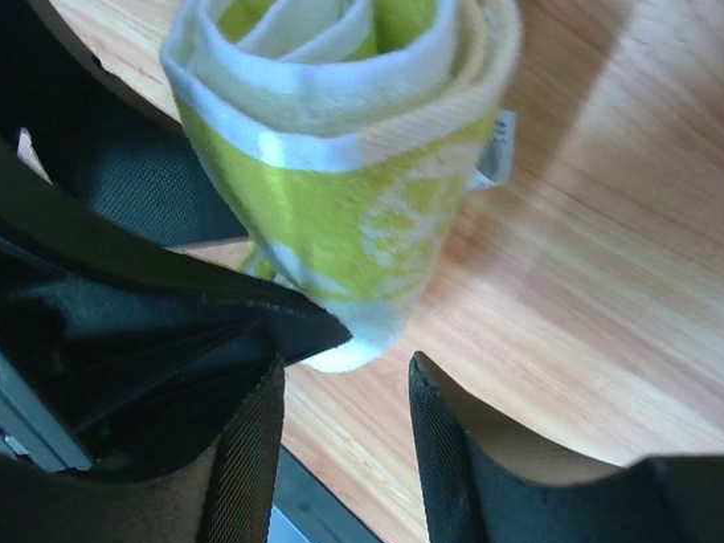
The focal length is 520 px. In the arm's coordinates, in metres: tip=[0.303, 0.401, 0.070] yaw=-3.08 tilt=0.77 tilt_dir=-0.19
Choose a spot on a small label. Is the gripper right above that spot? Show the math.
Small label: pixel (498, 154)
Going straight down, the gripper lands at: (450, 281)
Error right in the picture ≈ 0.011 m
Error up in the picture ≈ 0.051 m
Picture right, in the arm's axes = (cos(yaw), sin(yaw)) = (cos(-3.08), sin(-3.08)) = (-0.998, -0.062)
Picture up, in the arm's axes = (-sin(yaw), cos(yaw)) = (0.062, -0.998)
Move = error right * picture right + error up * picture up = 0.011 * (-0.998, -0.062) + 0.051 * (0.062, -0.998) = (-0.008, -0.052) m
Target = tip + move = (0.303, 0.401) + (-0.008, -0.052) = (0.295, 0.349) m
Distance to move = sqrt((-0.008)^2 + (-0.052)^2) = 0.053 m
Lined up (within 0.02 m)? 0.053 >= 0.02, so no
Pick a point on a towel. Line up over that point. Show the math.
Towel: pixel (336, 98)
Going straight down, the gripper lands at: (450, 281)
Error right in the picture ≈ 0.007 m (measured parallel to the ground, though from here the point appears left of the landing spot)
Error up in the picture ≈ 0.080 m
Picture right, in the arm's axes = (cos(yaw), sin(yaw)) = (cos(-3.08), sin(-3.08)) = (-0.998, -0.062)
Picture up, in the arm's axes = (-sin(yaw), cos(yaw)) = (0.062, -0.998)
Move = error right * picture right + error up * picture up = 0.007 * (-0.998, -0.062) + 0.080 * (0.062, -0.998) = (-0.002, -0.080) m
Target = tip + move = (0.303, 0.401) + (-0.002, -0.080) = (0.301, 0.321) m
Distance to move = sqrt((-0.002)^2 + (-0.080)^2) = 0.080 m
Lined up before moving (within 0.02 m)? 0.080 >= 0.02, so no
